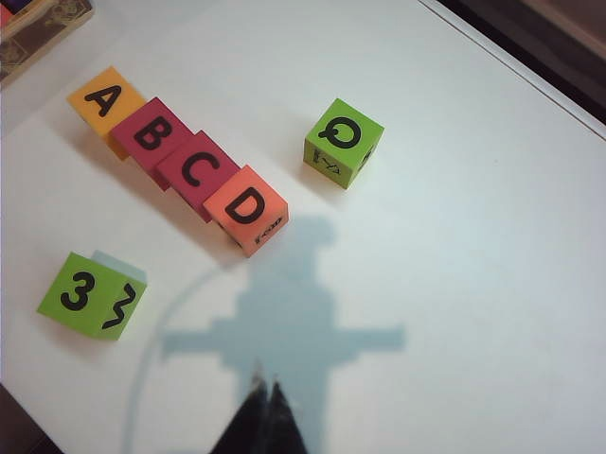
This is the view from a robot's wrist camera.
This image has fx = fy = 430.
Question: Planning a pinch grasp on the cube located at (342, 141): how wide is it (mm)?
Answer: 54 mm

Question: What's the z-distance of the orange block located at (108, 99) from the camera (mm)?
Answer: 376 mm

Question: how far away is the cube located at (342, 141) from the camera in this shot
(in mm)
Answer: 375 mm

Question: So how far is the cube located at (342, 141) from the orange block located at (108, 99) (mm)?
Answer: 206 mm

